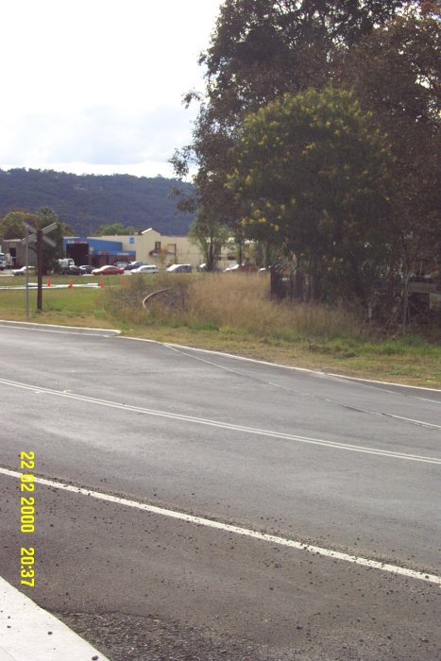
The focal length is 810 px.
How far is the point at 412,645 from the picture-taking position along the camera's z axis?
4.17 m

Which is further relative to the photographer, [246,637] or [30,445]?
[30,445]

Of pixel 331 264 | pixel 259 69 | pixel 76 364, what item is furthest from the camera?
pixel 259 69

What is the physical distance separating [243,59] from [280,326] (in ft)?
62.7

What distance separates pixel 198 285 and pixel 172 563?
24067mm

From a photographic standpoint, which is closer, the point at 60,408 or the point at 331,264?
the point at 60,408

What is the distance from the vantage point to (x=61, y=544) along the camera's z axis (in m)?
5.61

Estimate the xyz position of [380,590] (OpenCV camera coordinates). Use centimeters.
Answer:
(97, 158, 488)

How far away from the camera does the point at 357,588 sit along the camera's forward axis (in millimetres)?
4902

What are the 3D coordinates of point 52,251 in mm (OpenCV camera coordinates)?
(-15732, -7380, 75375)

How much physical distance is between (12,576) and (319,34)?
3605cm

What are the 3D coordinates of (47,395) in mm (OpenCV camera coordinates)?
(-2617, 980, 12195)

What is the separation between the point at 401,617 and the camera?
451cm

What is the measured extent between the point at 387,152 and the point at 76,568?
20.0 m

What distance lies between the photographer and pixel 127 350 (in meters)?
18.8

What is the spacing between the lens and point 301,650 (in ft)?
13.4

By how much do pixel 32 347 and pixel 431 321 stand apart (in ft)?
39.5

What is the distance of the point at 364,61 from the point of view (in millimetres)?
24516

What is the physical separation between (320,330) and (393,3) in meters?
21.8

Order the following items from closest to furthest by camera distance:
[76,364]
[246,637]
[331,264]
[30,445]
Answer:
1. [246,637]
2. [30,445]
3. [76,364]
4. [331,264]

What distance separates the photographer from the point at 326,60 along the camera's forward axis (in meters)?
32.7

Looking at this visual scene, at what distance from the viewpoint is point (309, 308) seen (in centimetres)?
2259

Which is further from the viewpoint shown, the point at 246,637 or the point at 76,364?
the point at 76,364
